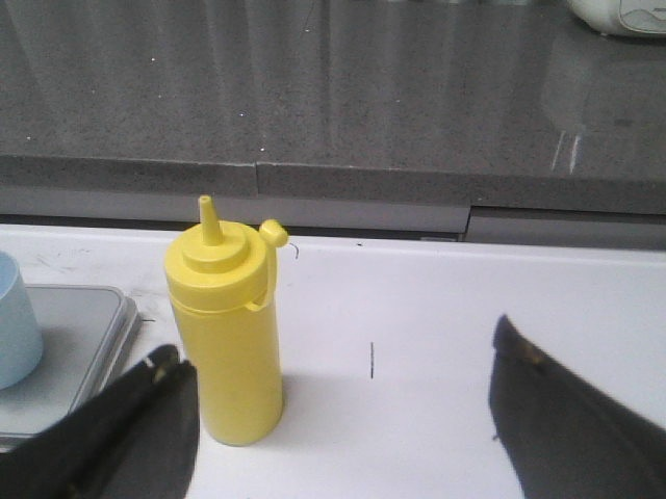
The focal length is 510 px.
Q1. which way to nudge the arm for the cup @ (22, 345), left or right
A1. With respect to the fingers, the cup @ (22, 345) is located on the left.

Q2. Tell me the distance from the viewpoint to the bottle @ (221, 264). No need to be exact.
A2. The bottle sits 281 millimeters from the camera.

Q3. If I wanted my jaws lined up with the bottle, how far would I slide sideways? No need to be exact.
A3. The arm's lateral step to align the jaws with the bottle is 64 millimeters left.

